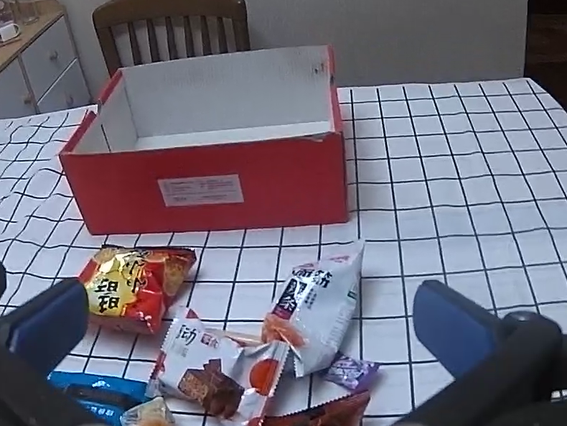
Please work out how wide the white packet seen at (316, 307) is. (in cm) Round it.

Side to side, the width of the white packet seen at (316, 307) is about 6 centimetres.

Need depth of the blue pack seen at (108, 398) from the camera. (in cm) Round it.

The distance between the lens and the blue pack seen at (108, 398) is 36 centimetres.

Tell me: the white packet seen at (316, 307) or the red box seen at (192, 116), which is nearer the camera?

Between the white packet seen at (316, 307) and the red box seen at (192, 116), the one that comes first in depth is the white packet.

